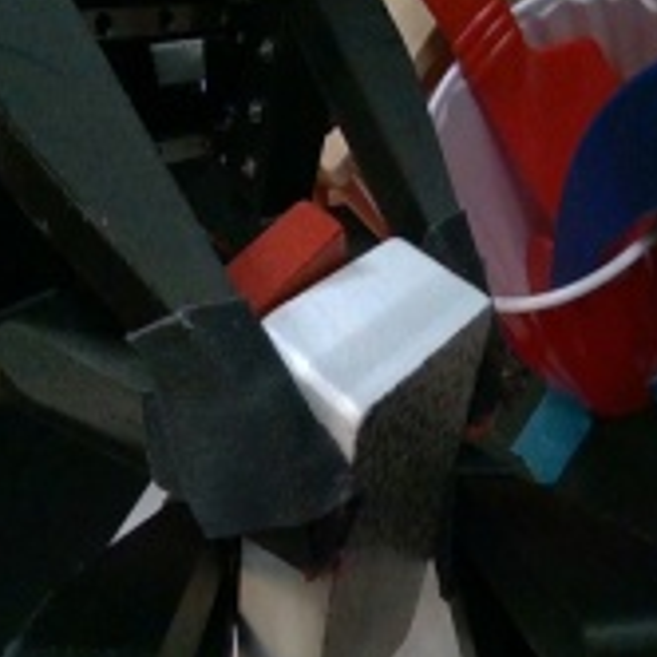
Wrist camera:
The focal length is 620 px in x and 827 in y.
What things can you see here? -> Dark gripper parts, a pale-topped block, a red block, a red and white container, red and blue items, a small blue patch.
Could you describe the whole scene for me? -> Dark gripper parts fill much of the view, closing around a block-like object with a pale top and a dark, speckled side. A smaller red block sits just behind it, and a red and white container with red and blue items is at the upper right. The picture is rather blurry and dim.
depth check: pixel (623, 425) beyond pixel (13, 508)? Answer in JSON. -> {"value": false}
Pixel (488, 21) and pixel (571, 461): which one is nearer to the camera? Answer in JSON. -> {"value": "pixel (488, 21)"}
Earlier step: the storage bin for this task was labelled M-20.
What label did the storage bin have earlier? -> The storage bin was labelled M-20.
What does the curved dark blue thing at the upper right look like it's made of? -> Probably plastic.
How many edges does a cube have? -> A cube has twelve edges.
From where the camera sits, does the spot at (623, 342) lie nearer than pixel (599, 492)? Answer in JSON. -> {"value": true}
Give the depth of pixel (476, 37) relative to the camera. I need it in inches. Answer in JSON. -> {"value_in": 9.7}
